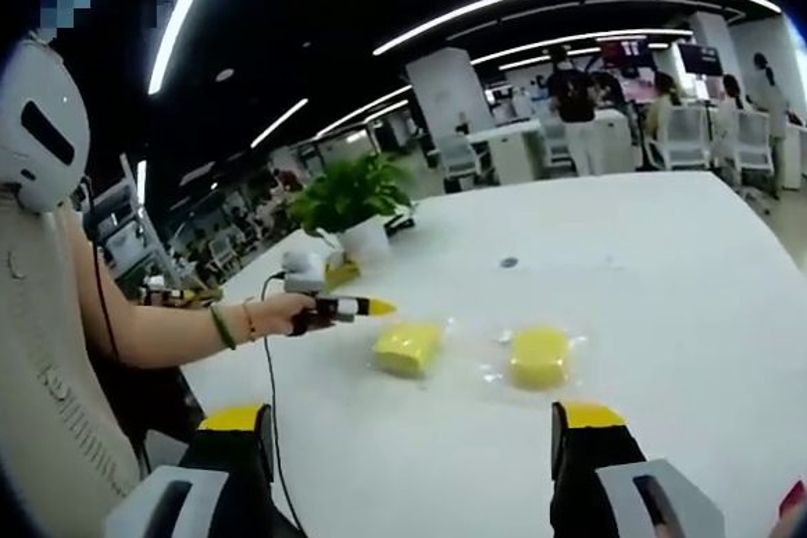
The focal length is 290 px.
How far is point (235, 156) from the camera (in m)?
4.673
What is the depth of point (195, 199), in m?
4.560
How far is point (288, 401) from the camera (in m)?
0.472
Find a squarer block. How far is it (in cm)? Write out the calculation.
Position in the image: (409, 349)
Endpoints: (374, 350), (438, 350)
Apparent size = 438 - 374 = 64 px
Physical size: about 9.9 cm
Distance = focal length * physical size / apparent size = 290 * 9.9 / 64 = 44.9 cm
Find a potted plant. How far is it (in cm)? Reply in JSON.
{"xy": [346, 200], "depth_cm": 71.8}
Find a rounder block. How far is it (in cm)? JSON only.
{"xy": [539, 355], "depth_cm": 32.7}
